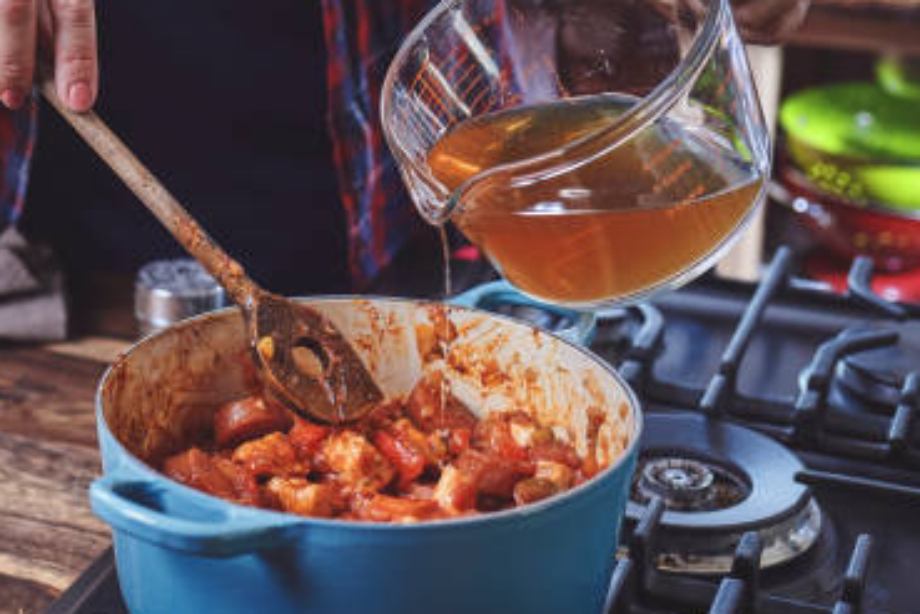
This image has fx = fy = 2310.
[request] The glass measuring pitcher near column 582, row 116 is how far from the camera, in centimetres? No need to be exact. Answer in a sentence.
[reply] Looking through the camera, the glass measuring pitcher near column 582, row 116 is about 100 centimetres away.
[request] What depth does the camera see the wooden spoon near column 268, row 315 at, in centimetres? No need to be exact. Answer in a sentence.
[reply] Seen from the camera, the wooden spoon near column 268, row 315 lies at a depth of 97 centimetres.
